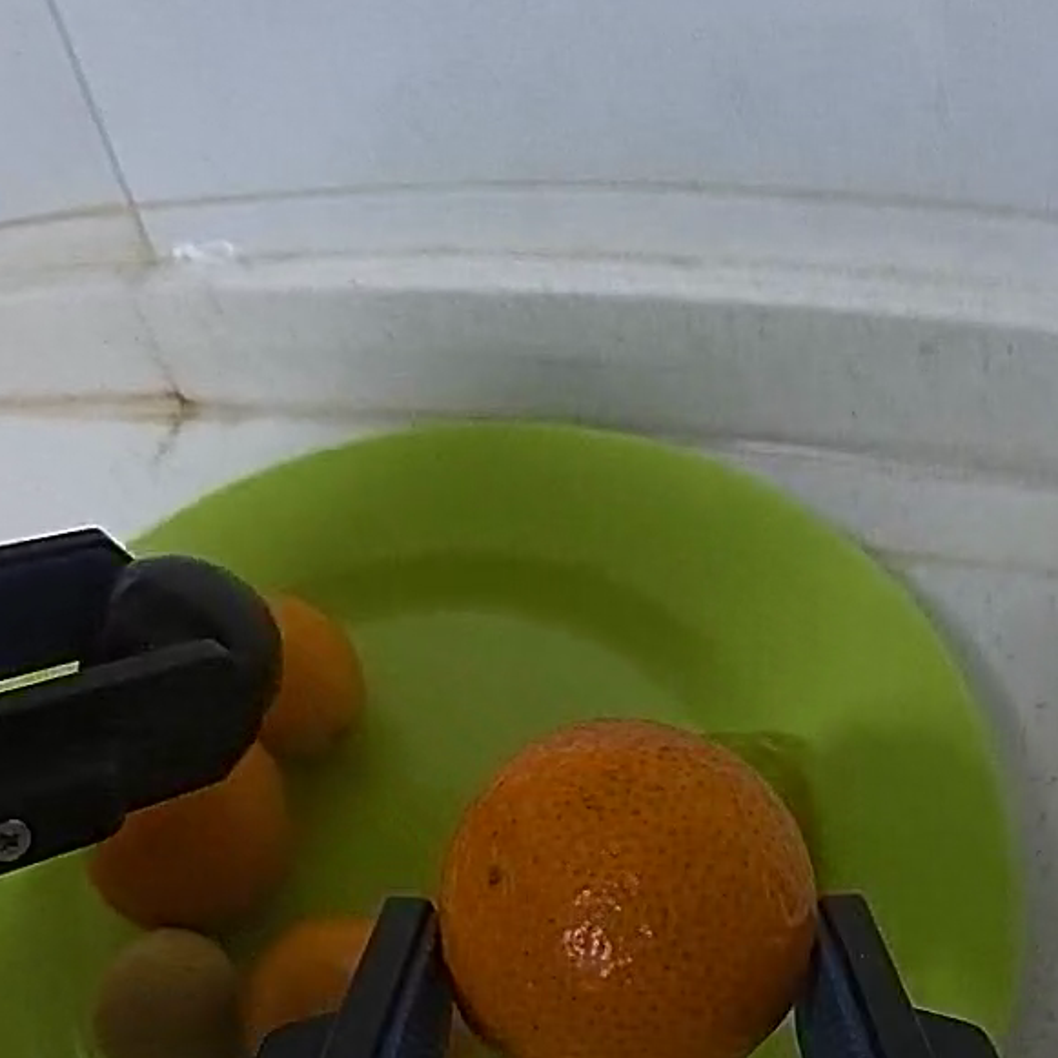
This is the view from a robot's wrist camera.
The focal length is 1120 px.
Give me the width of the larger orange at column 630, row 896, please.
roughly 3.7 cm
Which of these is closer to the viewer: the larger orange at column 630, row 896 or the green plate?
That's the larger orange.
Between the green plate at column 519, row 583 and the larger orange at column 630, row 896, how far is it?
Roughly 14.6 cm in a straight line.
